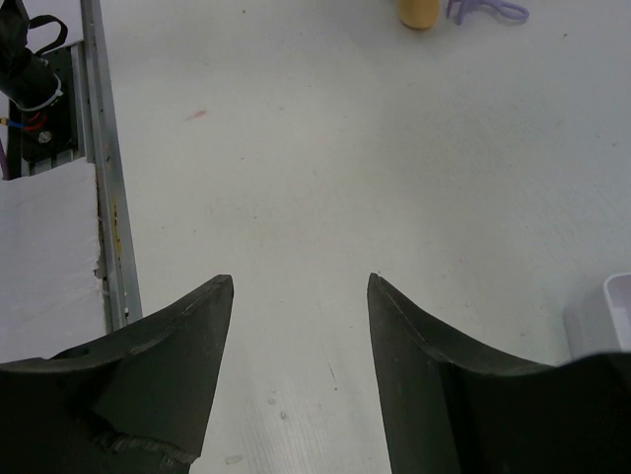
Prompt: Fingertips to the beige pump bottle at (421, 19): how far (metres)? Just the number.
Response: 0.432

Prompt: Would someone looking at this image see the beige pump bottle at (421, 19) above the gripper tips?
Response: yes

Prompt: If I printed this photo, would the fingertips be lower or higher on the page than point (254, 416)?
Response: higher

